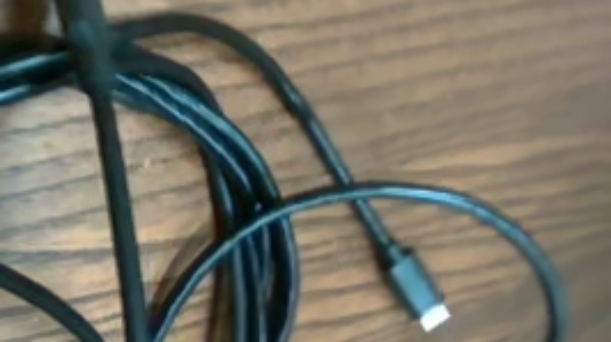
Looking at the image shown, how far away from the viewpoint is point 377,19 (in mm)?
246

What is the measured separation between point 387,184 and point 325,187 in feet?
0.084

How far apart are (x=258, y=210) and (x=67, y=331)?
5.9 centimetres

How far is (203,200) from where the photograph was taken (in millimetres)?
199

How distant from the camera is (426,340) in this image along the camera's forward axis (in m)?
0.268

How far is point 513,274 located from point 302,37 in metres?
0.138

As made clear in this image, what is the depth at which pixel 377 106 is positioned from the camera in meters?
0.247

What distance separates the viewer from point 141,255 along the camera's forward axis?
18.5cm

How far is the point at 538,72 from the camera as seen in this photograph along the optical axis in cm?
31.0

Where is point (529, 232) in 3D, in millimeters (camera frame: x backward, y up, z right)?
(-311, -25, 84)

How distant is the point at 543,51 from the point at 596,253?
0.309ft

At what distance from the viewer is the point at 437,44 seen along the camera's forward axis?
0.267 metres

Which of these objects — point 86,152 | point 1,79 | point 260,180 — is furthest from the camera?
point 260,180

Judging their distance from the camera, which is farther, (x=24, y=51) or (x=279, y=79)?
(x=279, y=79)

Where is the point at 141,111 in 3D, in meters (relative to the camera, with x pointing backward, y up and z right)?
(-0.183, 0.015, -0.041)

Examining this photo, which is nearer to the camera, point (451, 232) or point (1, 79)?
point (1, 79)

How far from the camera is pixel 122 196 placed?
6.68 inches

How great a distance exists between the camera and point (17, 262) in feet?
0.530

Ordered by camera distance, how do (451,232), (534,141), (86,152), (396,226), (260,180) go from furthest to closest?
(534,141), (451,232), (396,226), (260,180), (86,152)

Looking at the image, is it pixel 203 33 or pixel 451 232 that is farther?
pixel 451 232

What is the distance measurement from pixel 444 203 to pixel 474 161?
2.8 cm

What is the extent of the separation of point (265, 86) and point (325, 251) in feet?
0.179

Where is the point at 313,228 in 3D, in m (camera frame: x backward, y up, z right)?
(-0.229, -0.017, 0.002)
